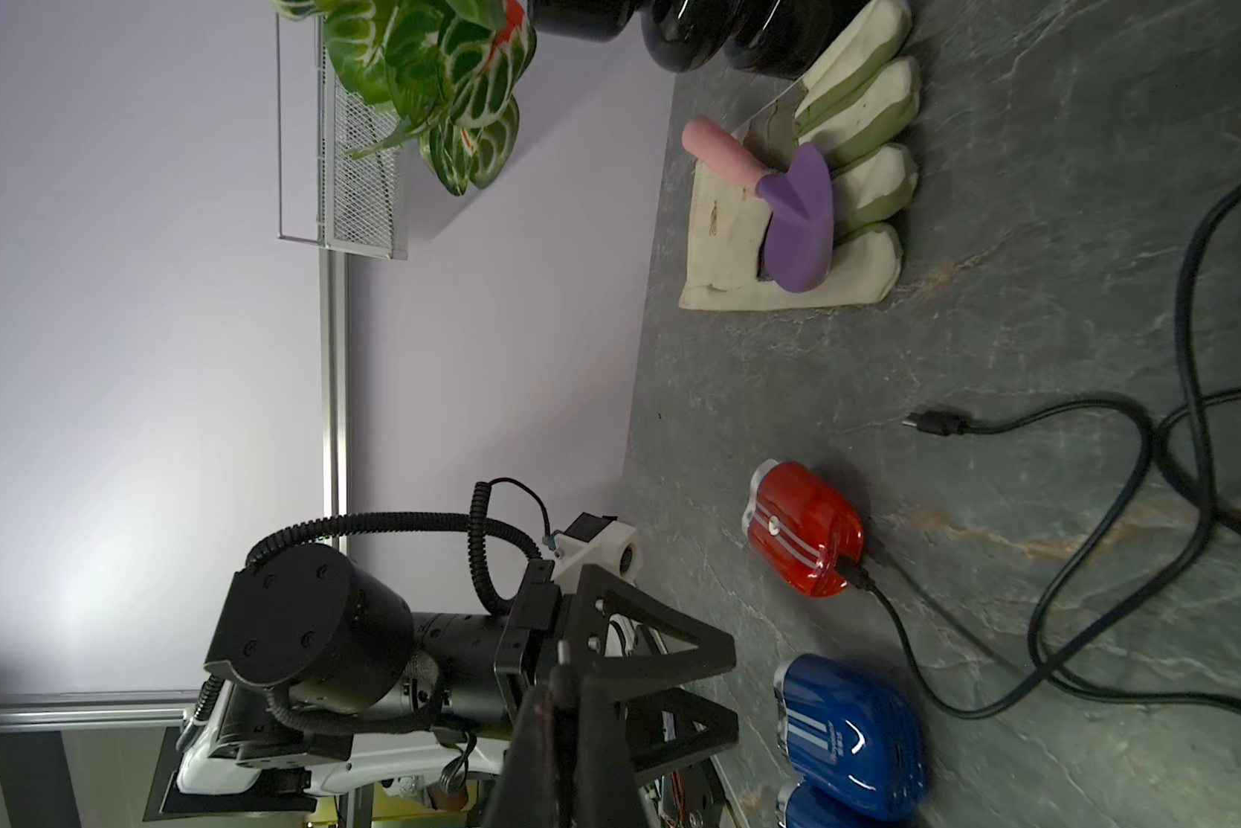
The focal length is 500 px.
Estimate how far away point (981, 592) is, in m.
0.195
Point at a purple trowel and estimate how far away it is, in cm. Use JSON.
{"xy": [799, 190], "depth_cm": 30.2}
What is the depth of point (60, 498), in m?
0.644
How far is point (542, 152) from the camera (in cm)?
59.4
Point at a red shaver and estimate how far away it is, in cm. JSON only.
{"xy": [799, 518], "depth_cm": 26.1}
